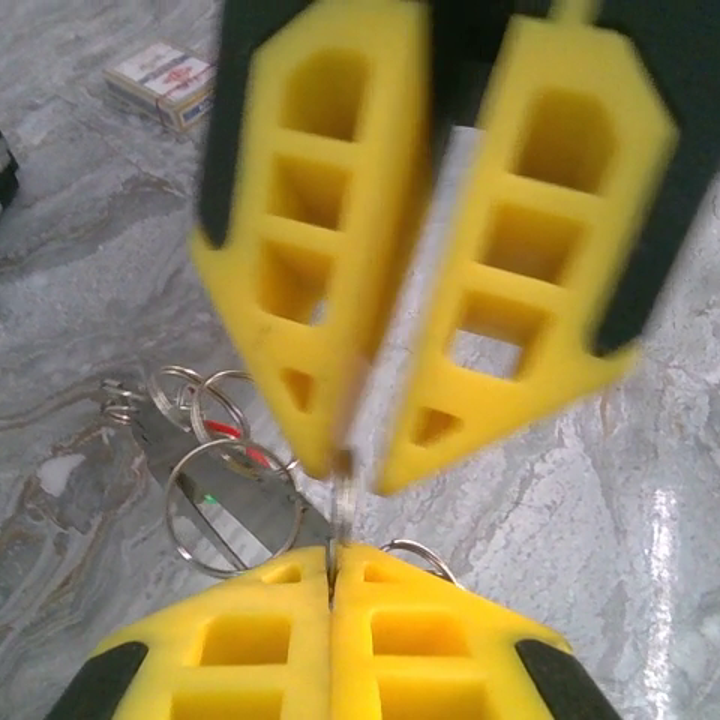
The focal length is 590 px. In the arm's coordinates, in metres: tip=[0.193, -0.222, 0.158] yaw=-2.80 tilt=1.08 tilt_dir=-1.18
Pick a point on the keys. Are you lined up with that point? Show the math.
Keys: pixel (237, 510)
Where the gripper would land if it went straight down: (365, 695)
Gap right in the picture ≈ -0.051 m
Gap up in the picture ≈ 0.069 m
Picture right, in the arm's axes = (cos(yaw), sin(yaw)) = (cos(-2.80), sin(-2.80)) = (-0.942, -0.335)
Picture up, in the arm's axes = (-sin(yaw), cos(yaw)) = (0.335, -0.942)
Move = gap right × picture right + gap up × picture up = -0.051 × (-0.942, -0.335) + 0.069 × (0.335, -0.942) = (0.071, -0.048) m
New position = tip + move = (0.193, -0.222) + (0.071, -0.048) = (0.264, -0.270) m
Length of the move = √(0.071² + (-0.048)²) = 0.086 m
Lined up (within 0.02 m)? 0.086 ≥ 0.02, so no
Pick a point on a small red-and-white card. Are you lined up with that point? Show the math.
Small red-and-white card: pixel (162, 75)
Where the gripper would land if it went straight down: (365, 695)
Gap right in the picture ≈ -0.128 m
Gap up in the picture ≈ 0.384 m
Picture right, in the arm's axes = (cos(yaw), sin(yaw)) = (cos(-2.80), sin(-2.80)) = (-0.942, -0.335)
Picture up, in the arm's axes = (-sin(yaw), cos(yaw)) = (0.335, -0.942)
Move = gap right × picture right + gap up × picture up = -0.128 × (-0.942, -0.335) + 0.384 × (0.335, -0.942) = (0.249, -0.319) m
New position = tip + move = (0.193, -0.222) + (0.249, -0.319) = (0.442, -0.541) m
Length of the move = √(0.249² + (-0.319)²) = 0.405 m
Lined up (within 0.02 m)? 0.405 ≥ 0.02, so no
